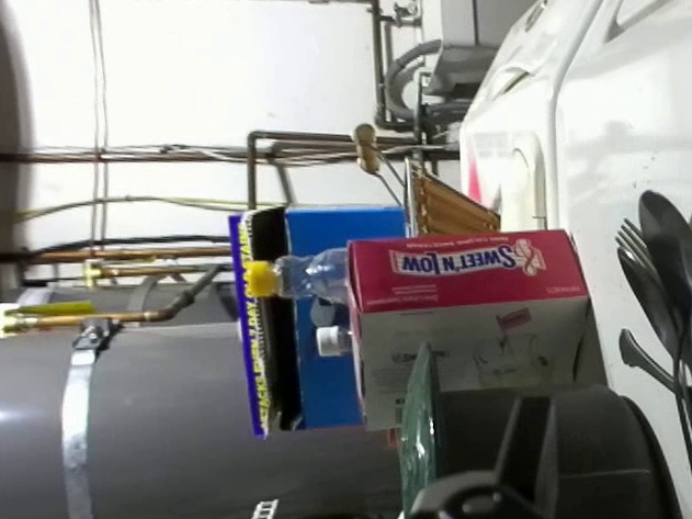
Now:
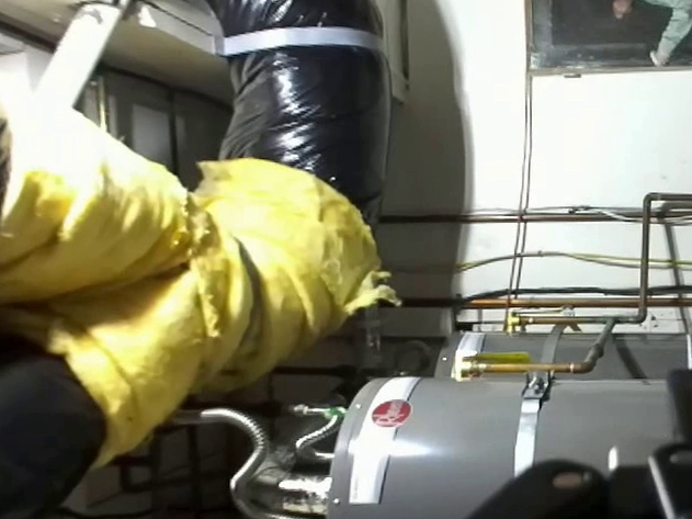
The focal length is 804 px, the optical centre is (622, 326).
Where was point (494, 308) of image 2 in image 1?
[73, 262]
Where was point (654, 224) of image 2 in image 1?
[261, 165]
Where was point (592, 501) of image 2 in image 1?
on the gripper
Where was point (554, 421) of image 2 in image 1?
[115, 372]
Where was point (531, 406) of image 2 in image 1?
[85, 357]
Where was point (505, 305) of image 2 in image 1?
[86, 258]
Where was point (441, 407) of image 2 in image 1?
out of view
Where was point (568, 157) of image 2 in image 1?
[154, 90]
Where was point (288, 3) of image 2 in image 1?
out of view
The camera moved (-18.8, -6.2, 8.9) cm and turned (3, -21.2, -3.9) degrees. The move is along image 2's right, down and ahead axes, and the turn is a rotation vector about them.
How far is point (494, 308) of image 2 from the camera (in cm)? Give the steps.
In image 1: (73, 262)
Lens distortion: small
Without the rotation = (73, 262) rotated by (-3, 21.2, 3.9) degrees = (439, 289)
Disparity in x = 439 - 494 = -55 px
Pixels from centre = 439 - 622 = -183 px
Depth = (focal length · move right - pixels from centre · move ahead) / disparity = (804 · (-18.8) - (-183) · 8.9) / (-55) = (-15115.2 - (-1628.7)) / (-55) = -13486.5 / (-55) = 245.2 cm
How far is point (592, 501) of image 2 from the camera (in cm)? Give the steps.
In image 1: it moves with the camera, so can't triangulate
Depth ≈ 11.9 cm
